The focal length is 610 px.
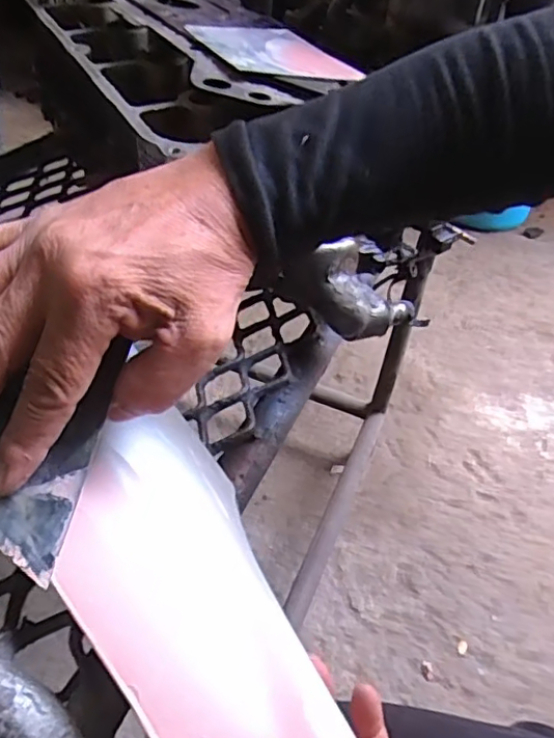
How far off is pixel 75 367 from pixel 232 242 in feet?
0.265

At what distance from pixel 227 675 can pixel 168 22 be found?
1.357ft

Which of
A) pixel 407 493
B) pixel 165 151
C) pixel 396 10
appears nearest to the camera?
pixel 165 151

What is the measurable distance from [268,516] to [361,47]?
1.999ft

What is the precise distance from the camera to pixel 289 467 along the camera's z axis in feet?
3.065

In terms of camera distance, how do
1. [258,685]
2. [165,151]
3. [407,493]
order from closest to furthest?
[258,685] → [165,151] → [407,493]

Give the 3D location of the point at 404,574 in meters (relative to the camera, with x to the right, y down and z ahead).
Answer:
(0.166, 0.269, 0.825)

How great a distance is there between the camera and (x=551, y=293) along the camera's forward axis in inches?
56.47

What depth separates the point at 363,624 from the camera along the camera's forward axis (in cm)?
76.9

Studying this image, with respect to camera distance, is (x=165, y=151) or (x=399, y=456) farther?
(x=399, y=456)

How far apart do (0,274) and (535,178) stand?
0.778 feet

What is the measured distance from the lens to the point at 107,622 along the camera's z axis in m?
0.224

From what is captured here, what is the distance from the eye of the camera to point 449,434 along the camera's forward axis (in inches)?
40.75

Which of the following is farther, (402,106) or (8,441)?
(402,106)

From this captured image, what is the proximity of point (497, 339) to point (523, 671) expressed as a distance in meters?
0.689

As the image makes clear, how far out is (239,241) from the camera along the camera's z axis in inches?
9.74

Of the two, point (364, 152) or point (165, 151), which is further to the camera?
point (165, 151)

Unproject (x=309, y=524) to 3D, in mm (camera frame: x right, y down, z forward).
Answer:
(44, 217, 866)

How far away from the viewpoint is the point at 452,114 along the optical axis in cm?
25.1

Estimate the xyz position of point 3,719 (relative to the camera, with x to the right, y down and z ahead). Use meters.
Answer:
(-0.094, 0.120, 0.209)

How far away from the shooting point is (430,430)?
3.421 ft

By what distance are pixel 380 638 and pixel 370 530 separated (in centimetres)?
15.0

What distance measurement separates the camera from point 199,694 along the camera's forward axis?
0.224m
